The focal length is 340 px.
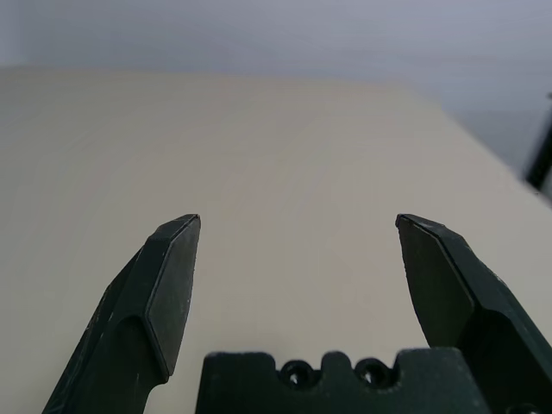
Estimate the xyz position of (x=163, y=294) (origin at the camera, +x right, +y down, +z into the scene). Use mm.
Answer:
(-26, 22, 84)

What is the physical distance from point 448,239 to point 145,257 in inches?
3.38

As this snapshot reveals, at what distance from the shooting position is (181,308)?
0.321ft

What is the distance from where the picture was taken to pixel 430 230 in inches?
4.12

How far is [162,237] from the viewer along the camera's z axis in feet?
0.32

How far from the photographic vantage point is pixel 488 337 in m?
0.08

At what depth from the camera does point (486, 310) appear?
7.6cm

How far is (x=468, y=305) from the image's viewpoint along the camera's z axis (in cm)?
8.0

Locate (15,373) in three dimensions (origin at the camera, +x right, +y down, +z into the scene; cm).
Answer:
(-14.5, 9.7, 19.4)

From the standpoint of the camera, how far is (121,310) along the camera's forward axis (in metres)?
0.07

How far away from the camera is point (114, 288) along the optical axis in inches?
3.12

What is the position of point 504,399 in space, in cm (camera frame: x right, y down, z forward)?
(5.1, 4.2, 7.3)

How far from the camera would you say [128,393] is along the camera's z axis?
0.07m

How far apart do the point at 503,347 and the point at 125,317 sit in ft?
0.27

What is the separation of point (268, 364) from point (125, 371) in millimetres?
32

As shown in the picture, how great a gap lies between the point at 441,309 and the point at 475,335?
0.042ft
